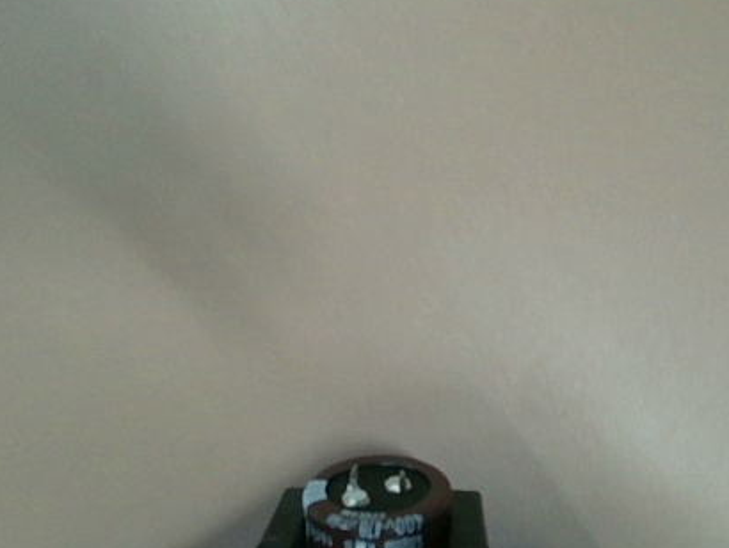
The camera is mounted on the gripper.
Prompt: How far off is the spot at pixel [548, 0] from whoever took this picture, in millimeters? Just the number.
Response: 288

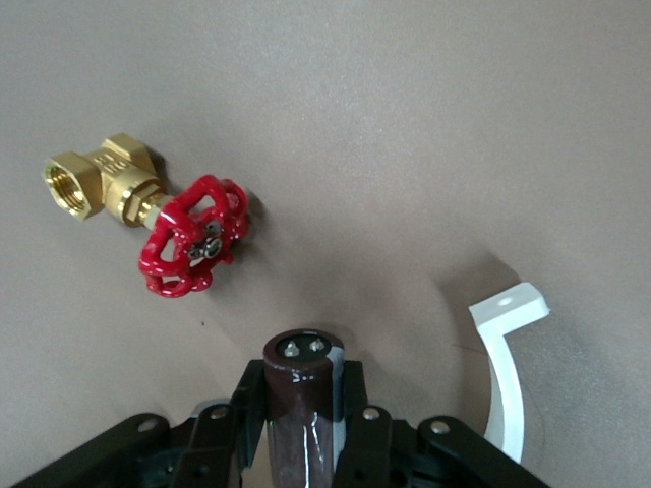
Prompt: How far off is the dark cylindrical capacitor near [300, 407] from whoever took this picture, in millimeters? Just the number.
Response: 136

